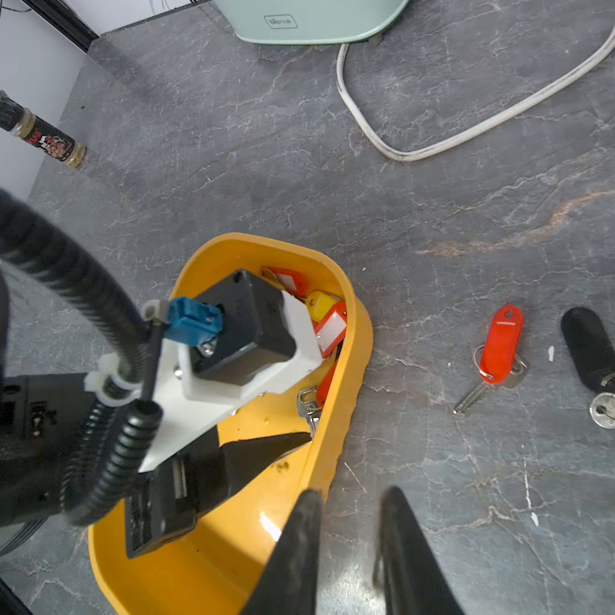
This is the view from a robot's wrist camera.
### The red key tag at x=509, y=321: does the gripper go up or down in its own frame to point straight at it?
Down

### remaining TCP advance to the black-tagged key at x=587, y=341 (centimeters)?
11.8 cm

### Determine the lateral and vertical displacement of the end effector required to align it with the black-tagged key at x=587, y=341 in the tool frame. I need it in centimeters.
Right by 14.0 cm, down by 3.2 cm

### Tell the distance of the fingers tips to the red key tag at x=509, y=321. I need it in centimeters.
17.1 cm

